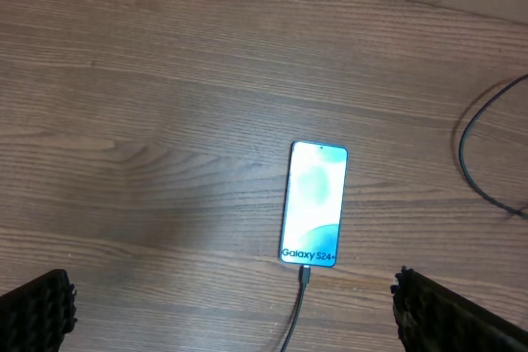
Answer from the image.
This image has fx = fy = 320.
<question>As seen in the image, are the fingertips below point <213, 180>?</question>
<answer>Yes.</answer>
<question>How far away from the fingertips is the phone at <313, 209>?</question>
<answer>33.5 centimeters.</answer>
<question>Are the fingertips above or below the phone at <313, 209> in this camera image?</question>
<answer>Below.</answer>
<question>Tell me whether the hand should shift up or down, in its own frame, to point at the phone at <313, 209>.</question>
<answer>Down.</answer>
